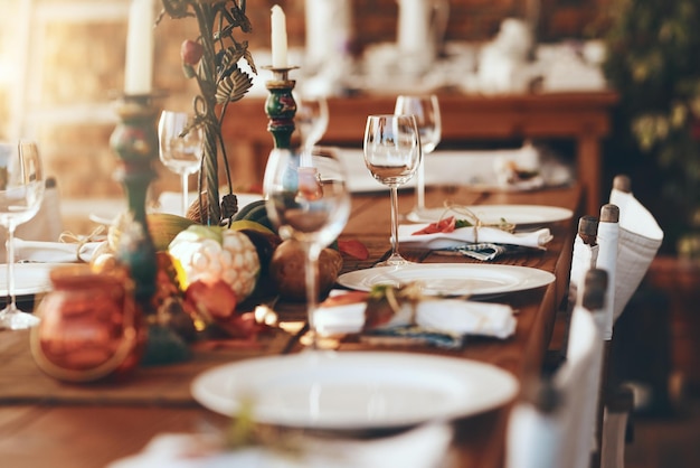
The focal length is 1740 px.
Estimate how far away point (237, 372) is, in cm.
151.0
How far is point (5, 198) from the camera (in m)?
1.895
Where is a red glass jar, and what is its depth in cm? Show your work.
Pixel: (87, 326)
Endpoints: (75, 381), (101, 272)
Size in the image = sqrt((101 - 75)**2 + (381 - 272)**2) = 112 px
Actual size ~ 9.9 cm
Distance from the camera = focal length * actual size / size in the image = 1740 * 9.9 / 112 = 153.8 cm
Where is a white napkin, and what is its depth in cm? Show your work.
Pixel: (426, 317)
Endpoints: (314, 317), (516, 319)
Size in the image = sqrt((516 - 314)**2 + (319 - 317)**2) = 202 px
Actual size ~ 19.4 cm
Distance from the camera = focal length * actual size / size in the image = 1740 * 19.4 / 202 = 167.1 cm
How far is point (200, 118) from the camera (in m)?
2.028
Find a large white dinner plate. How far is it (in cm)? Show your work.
Pixel: (355, 390)
Endpoints: (191, 390), (516, 387)
Size in the image = sqrt((516 - 191)**2 + (390 - 387)**2) = 325 px
Actual size ~ 27.5 cm
Distance from the camera = focal length * actual size / size in the image = 1740 * 27.5 / 325 = 147.2 cm
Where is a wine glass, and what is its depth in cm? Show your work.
Pixel: (308, 208)
Endpoints: (301, 152), (317, 347)
Size in the image = sqrt((317 - 301)**2 + (347 - 152)**2) = 196 px
Actual size ~ 18.0 cm
Distance from the camera = focal length * actual size / size in the image = 1740 * 18.0 / 196 = 159.8 cm
